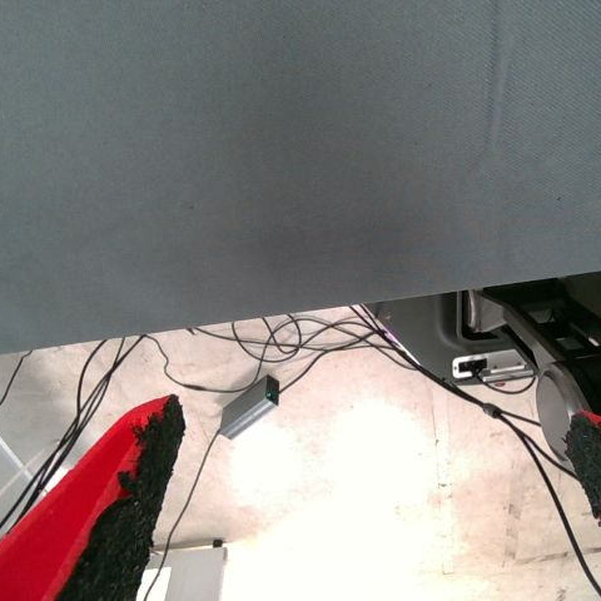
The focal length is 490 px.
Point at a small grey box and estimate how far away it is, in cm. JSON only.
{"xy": [261, 400], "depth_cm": 139.0}
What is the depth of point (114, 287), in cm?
22.1
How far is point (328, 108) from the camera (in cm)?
18.5
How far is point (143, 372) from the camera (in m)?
1.444
